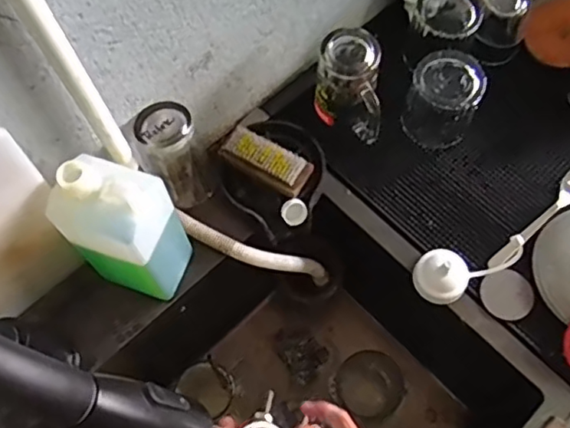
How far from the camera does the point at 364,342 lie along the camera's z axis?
0.85 m

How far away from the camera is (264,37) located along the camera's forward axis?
676 mm

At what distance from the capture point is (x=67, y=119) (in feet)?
1.76

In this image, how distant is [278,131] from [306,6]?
0.15 meters

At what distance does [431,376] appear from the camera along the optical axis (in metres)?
0.83

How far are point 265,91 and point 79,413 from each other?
0.54 metres

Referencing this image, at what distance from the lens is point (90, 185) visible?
0.50m

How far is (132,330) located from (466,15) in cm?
55.3

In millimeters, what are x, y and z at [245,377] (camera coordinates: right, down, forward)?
(-56, 234, 844)

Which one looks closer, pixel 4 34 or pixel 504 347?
pixel 4 34

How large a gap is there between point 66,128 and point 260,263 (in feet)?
0.86

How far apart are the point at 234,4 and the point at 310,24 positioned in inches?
6.34

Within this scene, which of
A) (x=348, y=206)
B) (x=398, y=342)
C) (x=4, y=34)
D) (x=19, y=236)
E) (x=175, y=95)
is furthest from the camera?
(x=398, y=342)

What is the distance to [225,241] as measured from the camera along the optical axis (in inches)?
26.36

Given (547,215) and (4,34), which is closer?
(4,34)

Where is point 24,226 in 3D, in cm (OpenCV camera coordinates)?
(-23.6, 1.1, 53.5)

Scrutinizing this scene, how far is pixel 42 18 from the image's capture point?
0.41 metres

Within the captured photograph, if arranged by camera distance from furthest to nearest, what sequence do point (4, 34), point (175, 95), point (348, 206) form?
point (348, 206) > point (175, 95) > point (4, 34)

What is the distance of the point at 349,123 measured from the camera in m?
0.72

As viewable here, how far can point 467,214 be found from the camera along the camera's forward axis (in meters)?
0.70

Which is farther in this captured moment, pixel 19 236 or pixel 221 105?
pixel 221 105

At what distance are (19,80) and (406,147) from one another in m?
0.46

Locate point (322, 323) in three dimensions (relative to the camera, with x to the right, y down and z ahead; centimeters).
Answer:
(5.6, 16.0, 86.2)
